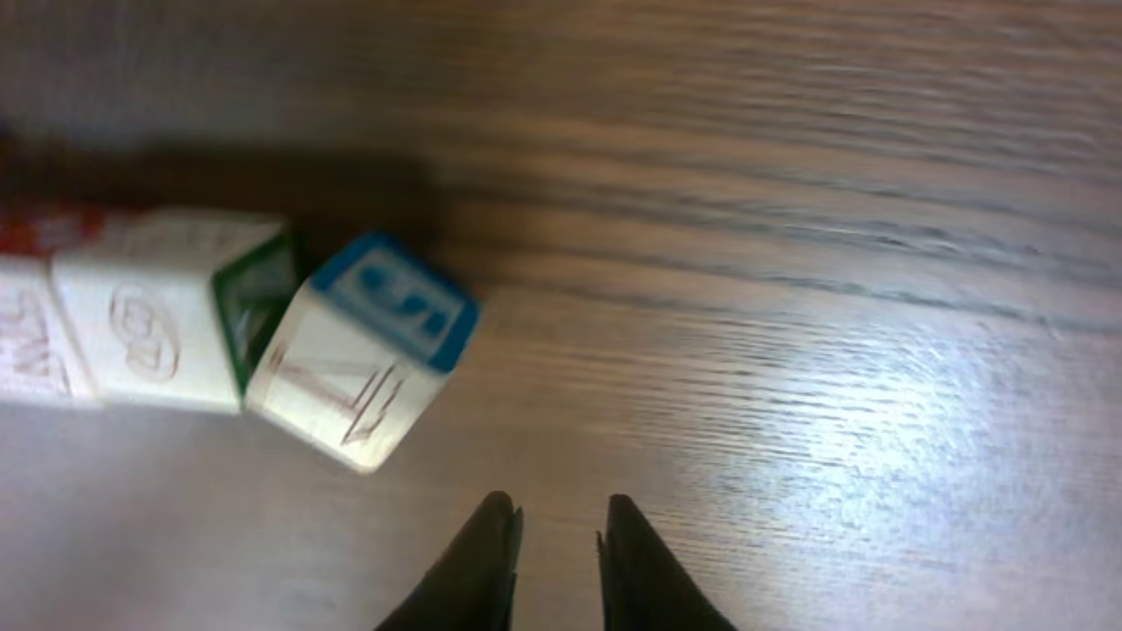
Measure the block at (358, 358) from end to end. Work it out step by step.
Real size ≈ 4.1 cm
Edge pixels: (309, 440), (417, 261)
Apparent size = √((417 - 309)² + (440 - 261)²) = 209 px
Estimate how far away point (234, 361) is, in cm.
10.5
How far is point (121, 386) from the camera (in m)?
0.110
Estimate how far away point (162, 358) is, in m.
0.105
